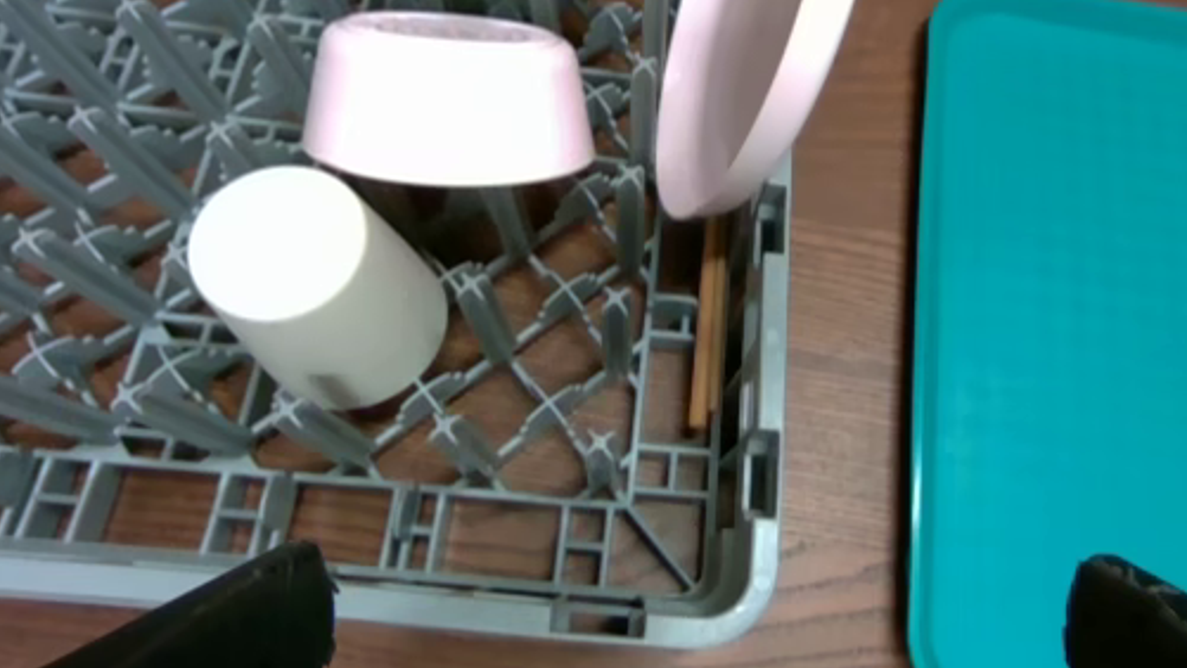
### From this photo, how wide is the white cup at x=325, y=294? (in m)
0.06 m.

